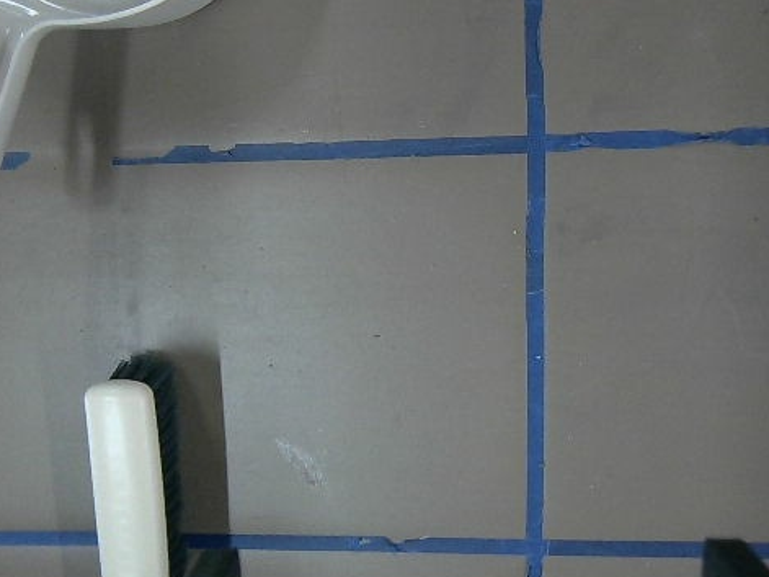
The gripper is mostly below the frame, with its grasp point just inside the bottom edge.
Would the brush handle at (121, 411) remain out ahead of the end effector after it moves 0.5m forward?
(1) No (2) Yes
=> (1) No
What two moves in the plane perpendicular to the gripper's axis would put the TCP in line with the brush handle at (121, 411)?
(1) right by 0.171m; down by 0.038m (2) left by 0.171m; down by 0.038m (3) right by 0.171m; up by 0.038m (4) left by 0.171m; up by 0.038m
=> (2) left by 0.171m; down by 0.038m
